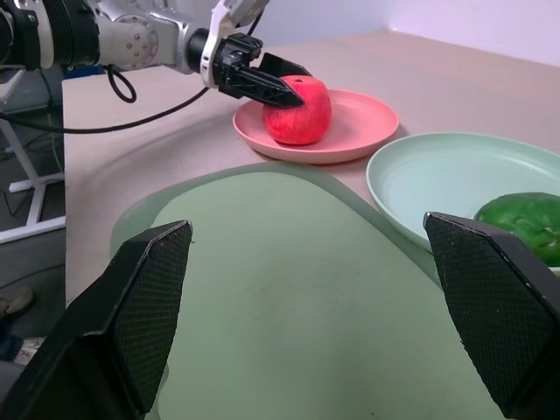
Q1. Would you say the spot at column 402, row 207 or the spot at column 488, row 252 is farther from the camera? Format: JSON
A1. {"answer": "spot at column 402, row 207"}

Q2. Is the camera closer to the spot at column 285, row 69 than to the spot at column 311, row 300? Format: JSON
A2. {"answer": false}

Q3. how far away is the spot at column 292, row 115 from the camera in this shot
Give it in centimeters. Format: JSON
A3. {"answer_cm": 37.1}

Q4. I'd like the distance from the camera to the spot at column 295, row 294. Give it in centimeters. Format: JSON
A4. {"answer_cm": 23.2}

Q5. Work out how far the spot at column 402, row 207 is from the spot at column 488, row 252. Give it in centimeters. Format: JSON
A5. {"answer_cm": 23.8}

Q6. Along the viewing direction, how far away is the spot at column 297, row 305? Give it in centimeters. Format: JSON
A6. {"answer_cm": 22.5}

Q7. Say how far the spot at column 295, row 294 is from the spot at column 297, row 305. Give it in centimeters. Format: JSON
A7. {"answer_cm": 0.9}

